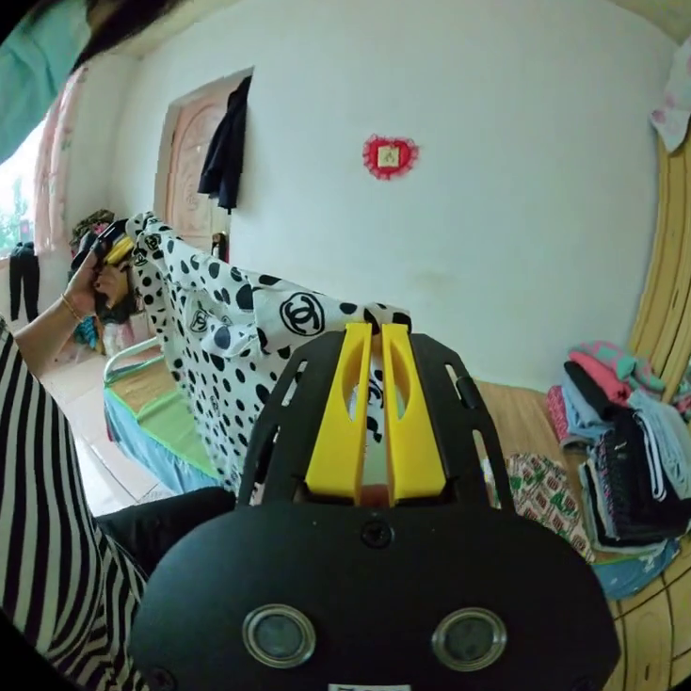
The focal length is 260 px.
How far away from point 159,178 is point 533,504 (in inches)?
185.17

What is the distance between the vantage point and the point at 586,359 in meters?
1.243

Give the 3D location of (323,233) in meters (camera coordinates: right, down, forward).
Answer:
(-0.198, -0.920, 2.076)

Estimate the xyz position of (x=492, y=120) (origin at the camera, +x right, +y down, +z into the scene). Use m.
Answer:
(0.989, -1.583, 1.235)

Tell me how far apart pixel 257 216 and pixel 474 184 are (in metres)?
1.914

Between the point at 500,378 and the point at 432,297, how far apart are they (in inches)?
33.64

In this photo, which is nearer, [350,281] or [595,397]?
[595,397]

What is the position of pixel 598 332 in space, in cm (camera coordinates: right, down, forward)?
(190.9, -7.2, 141.5)

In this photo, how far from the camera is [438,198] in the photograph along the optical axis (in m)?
1.628

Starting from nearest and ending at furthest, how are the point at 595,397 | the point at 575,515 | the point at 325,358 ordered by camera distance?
the point at 325,358 < the point at 575,515 < the point at 595,397

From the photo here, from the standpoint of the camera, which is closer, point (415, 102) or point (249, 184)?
point (415, 102)

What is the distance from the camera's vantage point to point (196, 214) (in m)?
2.773

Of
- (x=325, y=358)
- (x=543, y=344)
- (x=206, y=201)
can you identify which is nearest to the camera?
(x=325, y=358)

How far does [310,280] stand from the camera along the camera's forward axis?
7.468 ft

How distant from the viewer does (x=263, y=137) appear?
1963mm

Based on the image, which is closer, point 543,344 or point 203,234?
point 543,344

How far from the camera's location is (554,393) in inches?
58.02

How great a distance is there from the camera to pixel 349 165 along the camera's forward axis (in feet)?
5.817

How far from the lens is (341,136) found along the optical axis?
67.12 inches

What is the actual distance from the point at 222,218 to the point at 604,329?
3.816 m

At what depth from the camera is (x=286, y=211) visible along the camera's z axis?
2.133 m

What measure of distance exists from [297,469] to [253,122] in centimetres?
301.1

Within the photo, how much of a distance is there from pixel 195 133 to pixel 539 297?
4.113 m
